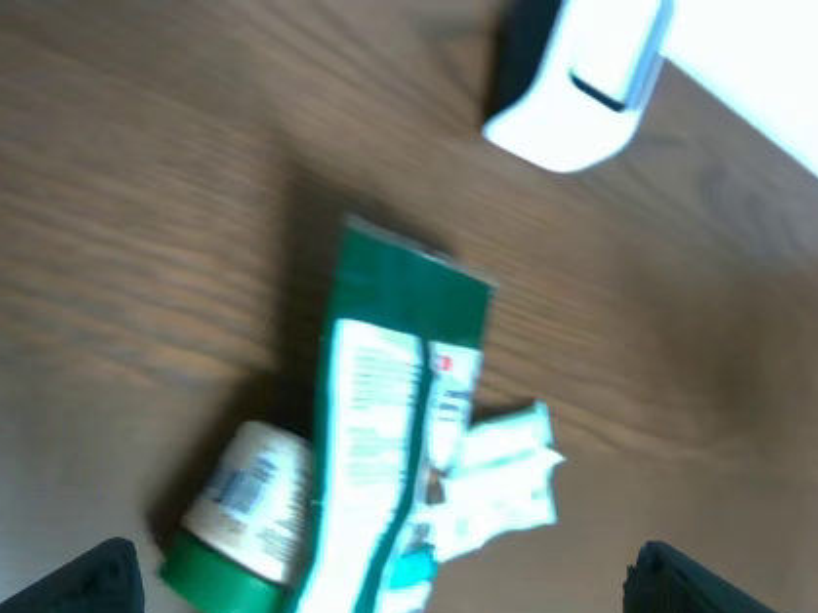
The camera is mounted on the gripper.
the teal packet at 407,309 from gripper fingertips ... 0.22 m.
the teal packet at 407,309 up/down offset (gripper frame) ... 0.04 m down.
